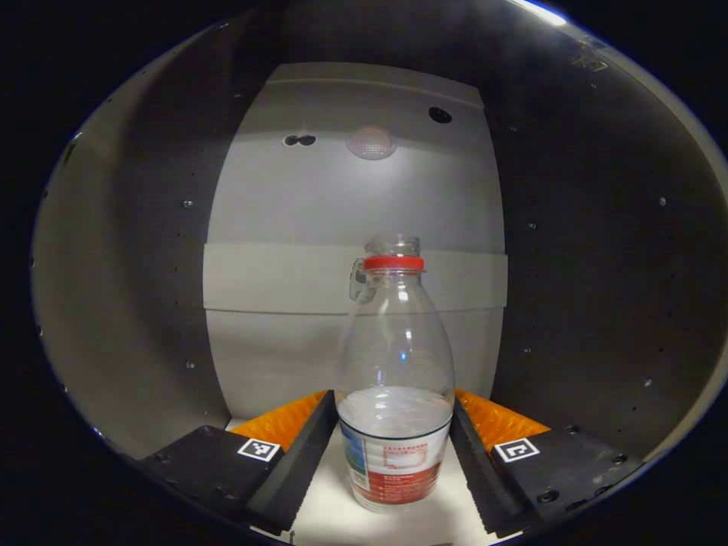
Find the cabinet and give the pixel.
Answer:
(134, 304)

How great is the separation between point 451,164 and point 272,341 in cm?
32.4

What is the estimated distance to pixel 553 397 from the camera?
16.9cm

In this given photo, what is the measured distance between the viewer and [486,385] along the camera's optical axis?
10.96 inches

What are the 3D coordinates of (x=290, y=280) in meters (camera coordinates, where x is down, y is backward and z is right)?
(0.009, -0.243, -0.077)

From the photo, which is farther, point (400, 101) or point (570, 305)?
point (400, 101)

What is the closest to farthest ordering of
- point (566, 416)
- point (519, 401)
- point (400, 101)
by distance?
point (566, 416) → point (519, 401) → point (400, 101)

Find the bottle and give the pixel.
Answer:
[394,379]

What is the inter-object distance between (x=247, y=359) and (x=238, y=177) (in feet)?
0.771

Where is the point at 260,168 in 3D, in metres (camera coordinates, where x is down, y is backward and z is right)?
(-0.137, -0.243, -0.125)

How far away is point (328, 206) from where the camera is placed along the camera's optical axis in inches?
9.92

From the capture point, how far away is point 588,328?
0.476ft

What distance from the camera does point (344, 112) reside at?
0.847 feet

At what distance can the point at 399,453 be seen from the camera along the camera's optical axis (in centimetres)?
8.3

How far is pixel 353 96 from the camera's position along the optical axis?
0.260 metres

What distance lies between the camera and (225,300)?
0.232 metres

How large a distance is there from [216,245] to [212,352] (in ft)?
0.449

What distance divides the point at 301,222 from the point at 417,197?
13.5 cm

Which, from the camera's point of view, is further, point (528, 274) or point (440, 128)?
point (440, 128)
